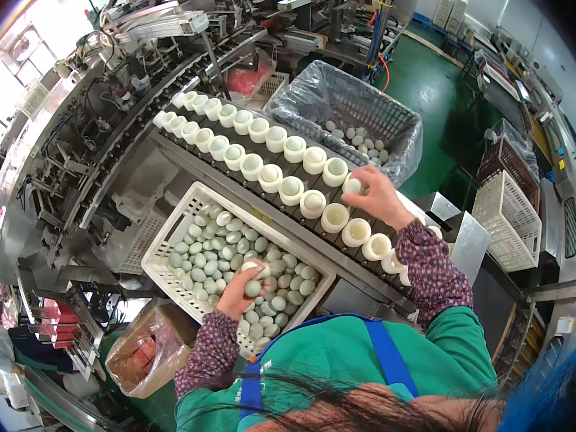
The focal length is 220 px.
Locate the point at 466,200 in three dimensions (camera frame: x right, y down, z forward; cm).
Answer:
(148.6, -15.2, 138.9)

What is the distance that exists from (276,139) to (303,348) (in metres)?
0.50

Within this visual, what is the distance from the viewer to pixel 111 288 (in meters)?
0.77

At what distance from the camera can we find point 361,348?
0.26 meters

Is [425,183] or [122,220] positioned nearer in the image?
[122,220]

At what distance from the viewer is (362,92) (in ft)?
2.20

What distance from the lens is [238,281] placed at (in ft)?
1.47

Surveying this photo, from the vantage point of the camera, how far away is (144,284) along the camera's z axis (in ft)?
4.12

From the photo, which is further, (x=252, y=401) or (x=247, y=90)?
(x=247, y=90)

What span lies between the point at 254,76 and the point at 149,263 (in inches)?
52.86

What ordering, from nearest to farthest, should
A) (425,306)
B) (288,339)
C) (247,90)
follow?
(288,339), (425,306), (247,90)

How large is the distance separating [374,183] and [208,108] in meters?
0.55

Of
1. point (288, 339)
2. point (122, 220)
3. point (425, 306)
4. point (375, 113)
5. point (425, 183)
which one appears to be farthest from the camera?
point (425, 183)

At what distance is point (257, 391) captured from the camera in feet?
0.74

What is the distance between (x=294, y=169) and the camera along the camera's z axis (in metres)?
0.60

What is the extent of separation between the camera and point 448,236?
56.1 cm

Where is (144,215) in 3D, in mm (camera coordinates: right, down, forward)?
(-703, -10, 920)

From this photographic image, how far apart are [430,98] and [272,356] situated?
2990 millimetres

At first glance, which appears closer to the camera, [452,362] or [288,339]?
[452,362]

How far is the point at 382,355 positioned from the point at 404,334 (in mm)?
48

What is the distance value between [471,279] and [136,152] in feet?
5.07

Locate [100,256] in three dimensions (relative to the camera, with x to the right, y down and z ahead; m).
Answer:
(-1.077, 0.215, 0.916)

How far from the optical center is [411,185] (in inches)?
72.69
